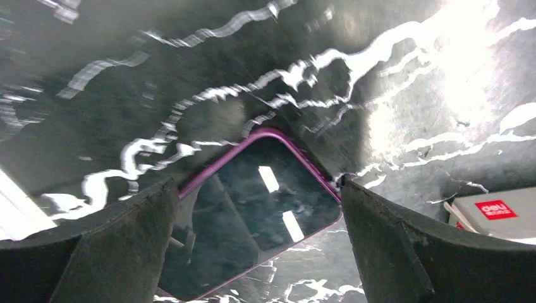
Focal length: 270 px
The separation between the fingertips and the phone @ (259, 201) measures 0.017 metres.
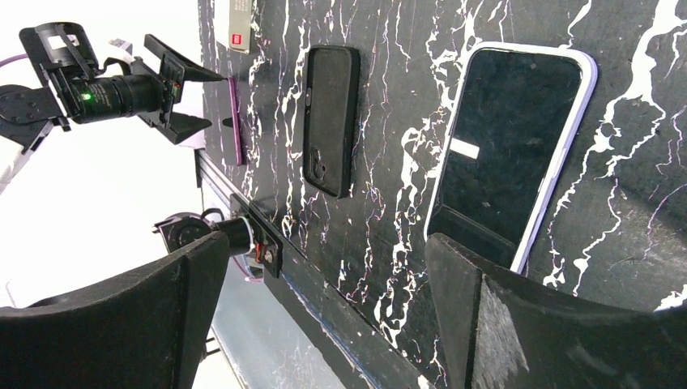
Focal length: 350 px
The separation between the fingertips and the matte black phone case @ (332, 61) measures 0.255 metres.
